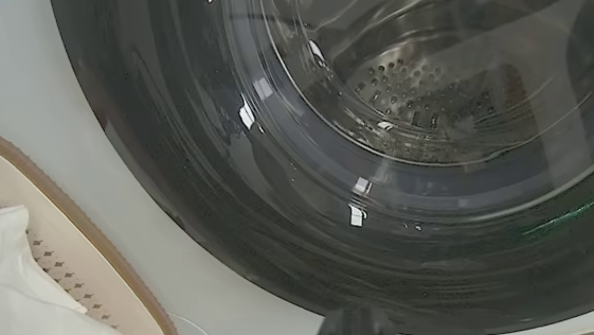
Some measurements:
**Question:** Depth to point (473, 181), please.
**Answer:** Approximately 422 millimeters.

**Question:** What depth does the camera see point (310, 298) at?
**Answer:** About 431 millimeters.

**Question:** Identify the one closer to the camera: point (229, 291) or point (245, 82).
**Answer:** Point (245, 82), by the look of it.

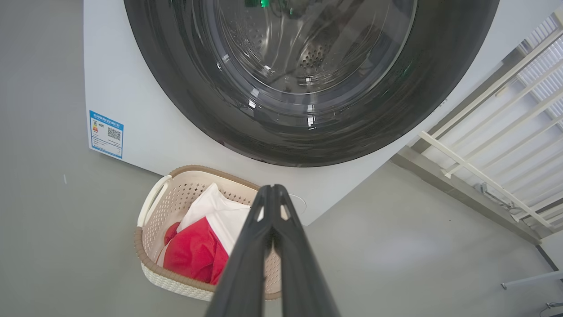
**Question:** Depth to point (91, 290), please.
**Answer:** Approximately 328 millimeters.

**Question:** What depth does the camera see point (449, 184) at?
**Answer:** About 1422 millimeters.

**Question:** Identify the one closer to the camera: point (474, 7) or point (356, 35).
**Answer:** Point (474, 7), by the look of it.

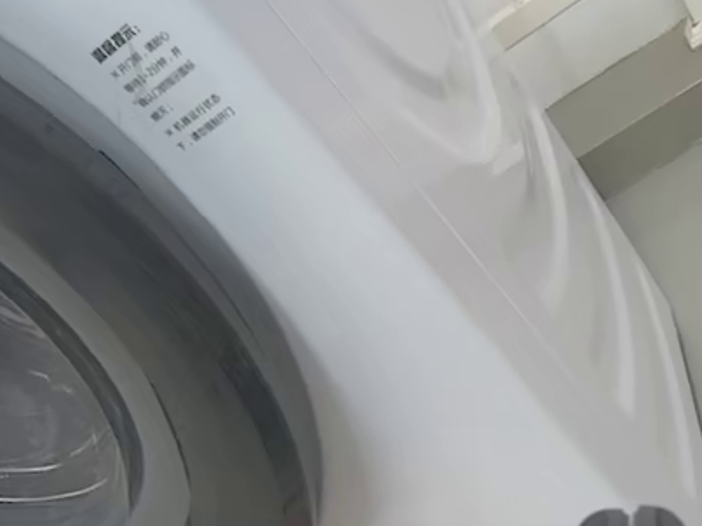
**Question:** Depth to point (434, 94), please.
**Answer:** Approximately 558 millimeters.

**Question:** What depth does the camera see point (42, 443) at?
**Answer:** About 540 millimeters.

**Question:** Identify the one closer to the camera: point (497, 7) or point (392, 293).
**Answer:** Point (392, 293), by the look of it.

